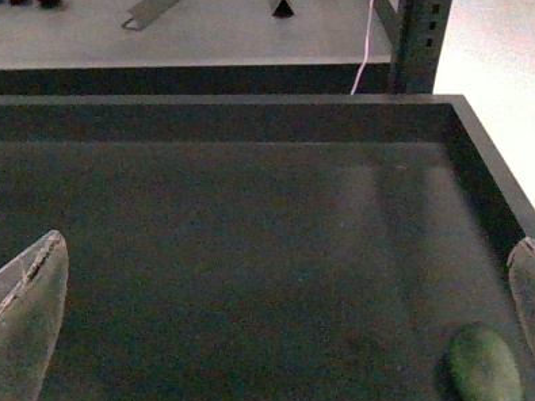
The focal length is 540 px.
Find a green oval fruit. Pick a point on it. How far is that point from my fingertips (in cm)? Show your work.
Where the fingertips would meet: pixel (286, 255), depth ~ 10.0 cm
Green oval fruit: pixel (486, 378), depth ~ 44.1 cm
Ahead = object depth - fingertip depth = 44.1 - 10.0 = 34.1 cm
Right of the fingertips ~ 19.2 cm
Down from the fingertips ~ 17.9 cm
Total distance = sqrt(ahead**2 + right**2 + down**2) = sqrt(34.1**2 + 19.2**2 + 17.9**2) = 43.0 cm
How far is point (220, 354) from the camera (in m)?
0.52
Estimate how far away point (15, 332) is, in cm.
7.9
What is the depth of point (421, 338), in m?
0.52
